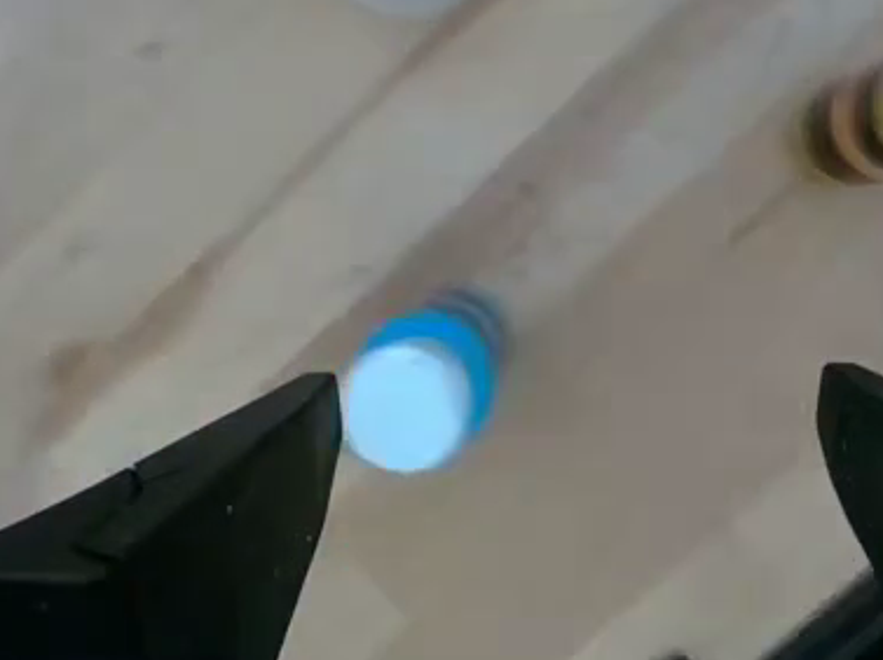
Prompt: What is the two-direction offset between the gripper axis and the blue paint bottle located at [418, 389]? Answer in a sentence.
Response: In gripper coordinates, pointing the fingers straight at the blue paint bottle located at [418, 389] calls for a shift of 2.8 cm to the left and 2.3 cm down.

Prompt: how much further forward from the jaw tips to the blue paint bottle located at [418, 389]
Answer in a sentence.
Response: Only counting the approach direction, the blue paint bottle located at [418, 389] is forward of the fingertip plane by 4.1 cm.

